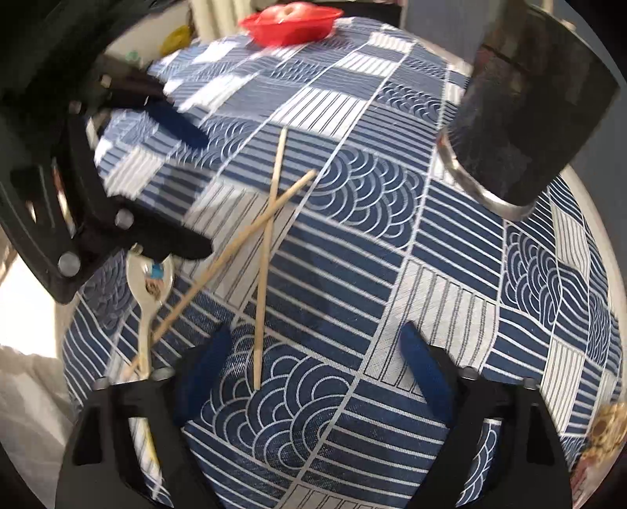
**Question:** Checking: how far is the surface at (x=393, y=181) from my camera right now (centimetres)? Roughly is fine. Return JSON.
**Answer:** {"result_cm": 16}

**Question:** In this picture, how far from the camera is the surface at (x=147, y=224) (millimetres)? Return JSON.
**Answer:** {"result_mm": 76}

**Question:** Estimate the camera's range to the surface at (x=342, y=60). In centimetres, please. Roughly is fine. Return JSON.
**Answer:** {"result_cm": 25}

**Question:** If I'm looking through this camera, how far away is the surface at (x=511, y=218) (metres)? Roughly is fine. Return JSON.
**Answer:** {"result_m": 0.15}

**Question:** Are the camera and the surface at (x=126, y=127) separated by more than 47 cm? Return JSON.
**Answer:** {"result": false}

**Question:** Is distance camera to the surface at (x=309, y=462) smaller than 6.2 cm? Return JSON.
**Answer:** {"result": false}

